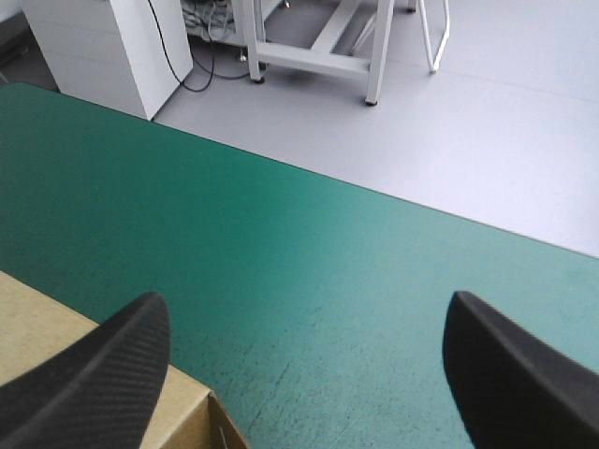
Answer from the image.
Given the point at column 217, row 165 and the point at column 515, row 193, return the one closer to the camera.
point at column 217, row 165

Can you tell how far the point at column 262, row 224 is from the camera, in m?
0.63

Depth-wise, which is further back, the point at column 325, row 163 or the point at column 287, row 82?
point at column 287, row 82

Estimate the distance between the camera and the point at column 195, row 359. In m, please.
0.51

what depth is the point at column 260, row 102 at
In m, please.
2.08

